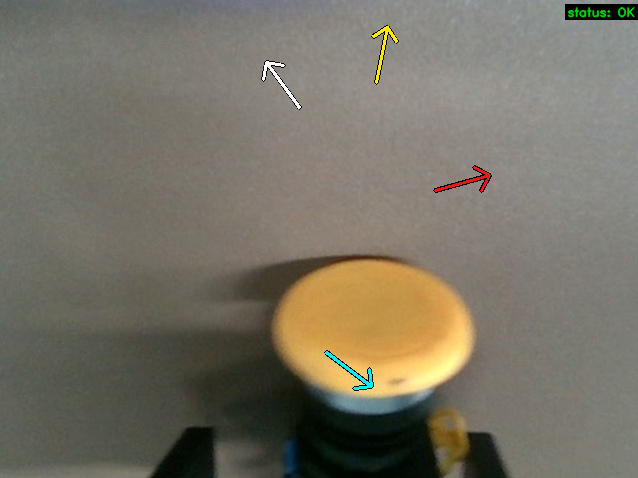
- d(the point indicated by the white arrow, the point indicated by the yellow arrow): 2.3 cm.
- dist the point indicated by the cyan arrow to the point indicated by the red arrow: 5.1 cm.
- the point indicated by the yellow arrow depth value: 11.2 cm.
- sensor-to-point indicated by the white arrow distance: 11.3 cm.
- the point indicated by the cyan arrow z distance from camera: 11.0 cm.
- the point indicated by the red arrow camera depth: 12.7 cm.
